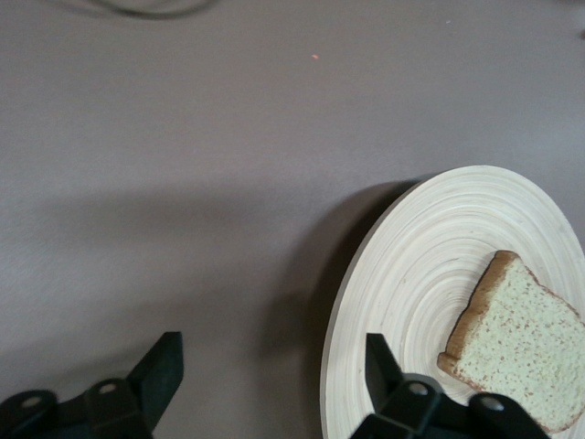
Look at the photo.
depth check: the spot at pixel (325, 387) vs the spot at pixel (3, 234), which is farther The spot at pixel (325, 387).
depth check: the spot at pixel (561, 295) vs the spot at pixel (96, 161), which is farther The spot at pixel (561, 295).
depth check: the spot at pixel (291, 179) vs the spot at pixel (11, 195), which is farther The spot at pixel (291, 179).
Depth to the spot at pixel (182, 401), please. 0.210 metres.
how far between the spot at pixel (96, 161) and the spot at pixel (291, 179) 0.121 metres.
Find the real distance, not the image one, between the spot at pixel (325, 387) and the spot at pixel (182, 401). 0.086 metres.
